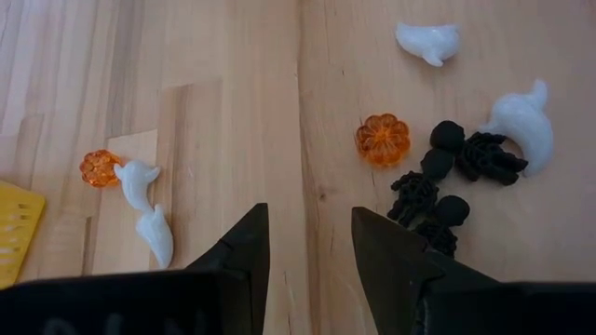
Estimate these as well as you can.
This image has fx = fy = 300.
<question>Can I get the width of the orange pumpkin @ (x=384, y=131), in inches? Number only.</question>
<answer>0.9</answer>
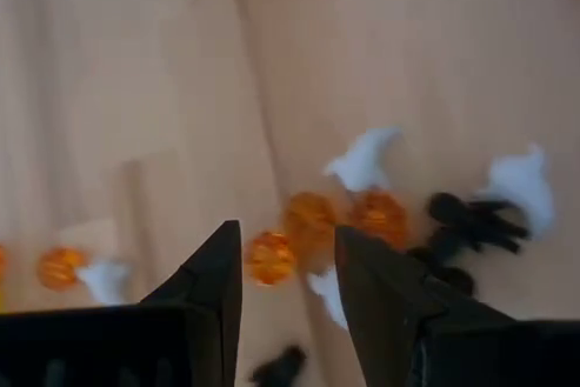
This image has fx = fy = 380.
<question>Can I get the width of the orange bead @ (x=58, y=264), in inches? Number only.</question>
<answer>0.8</answer>
